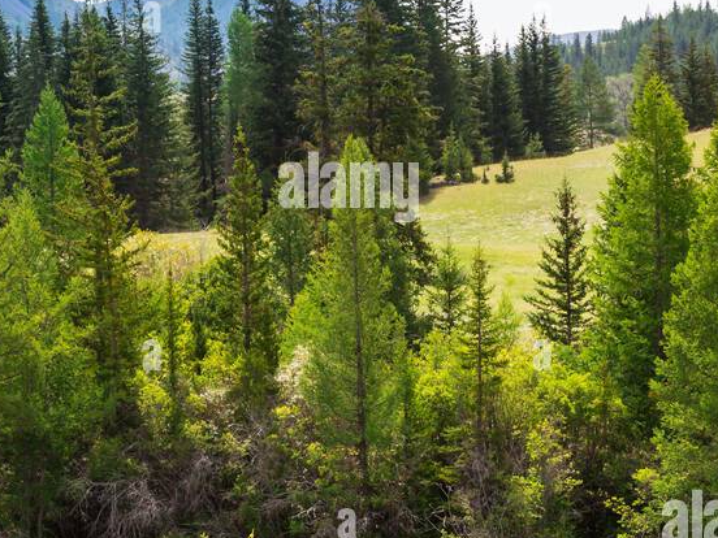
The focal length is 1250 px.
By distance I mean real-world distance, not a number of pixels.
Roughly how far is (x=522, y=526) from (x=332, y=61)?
25.9 m

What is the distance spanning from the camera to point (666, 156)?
47.5 meters

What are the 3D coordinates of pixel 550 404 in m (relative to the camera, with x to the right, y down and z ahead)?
(6.83, 4.84, 44.55)

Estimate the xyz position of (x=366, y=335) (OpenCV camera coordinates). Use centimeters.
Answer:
(25, 236, 4411)

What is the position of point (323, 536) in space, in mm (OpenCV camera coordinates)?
(-1275, 9488, 44437)

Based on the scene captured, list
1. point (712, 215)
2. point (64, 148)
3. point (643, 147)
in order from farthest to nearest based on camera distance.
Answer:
point (64, 148) → point (643, 147) → point (712, 215)

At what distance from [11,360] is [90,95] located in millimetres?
17528

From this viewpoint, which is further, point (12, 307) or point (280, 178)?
point (280, 178)

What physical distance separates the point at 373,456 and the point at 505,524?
5503mm

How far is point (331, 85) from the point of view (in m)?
60.7

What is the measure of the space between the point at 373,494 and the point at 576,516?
7161 mm

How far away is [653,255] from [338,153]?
2034cm

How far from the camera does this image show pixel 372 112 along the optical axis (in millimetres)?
57831

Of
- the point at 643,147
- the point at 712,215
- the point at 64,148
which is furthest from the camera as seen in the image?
the point at 64,148

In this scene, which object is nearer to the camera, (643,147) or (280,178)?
(643,147)

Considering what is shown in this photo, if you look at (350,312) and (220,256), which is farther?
(220,256)

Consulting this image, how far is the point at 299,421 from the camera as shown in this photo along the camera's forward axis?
4652cm

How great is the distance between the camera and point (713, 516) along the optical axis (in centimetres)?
4080

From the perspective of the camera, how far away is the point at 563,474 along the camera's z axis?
142ft

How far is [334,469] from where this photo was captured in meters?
44.7

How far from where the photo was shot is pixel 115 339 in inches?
1958

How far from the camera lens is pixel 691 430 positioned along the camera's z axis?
4172 centimetres

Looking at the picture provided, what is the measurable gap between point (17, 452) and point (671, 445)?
24.3 meters
